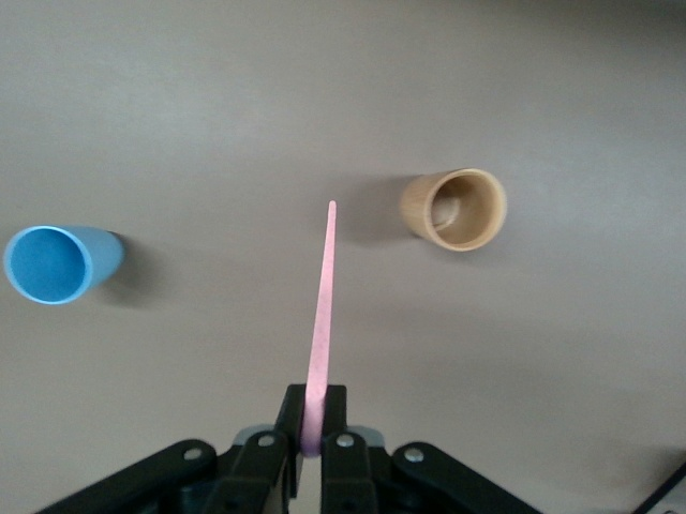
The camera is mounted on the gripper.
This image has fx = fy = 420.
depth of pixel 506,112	51.9 centimetres.
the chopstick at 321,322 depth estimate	17.9 centimetres.
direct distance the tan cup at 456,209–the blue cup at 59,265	47.5 centimetres.
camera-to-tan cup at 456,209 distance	52.2 centimetres.
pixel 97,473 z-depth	55.9 centimetres.
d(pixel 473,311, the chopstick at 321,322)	42.5 centimetres.
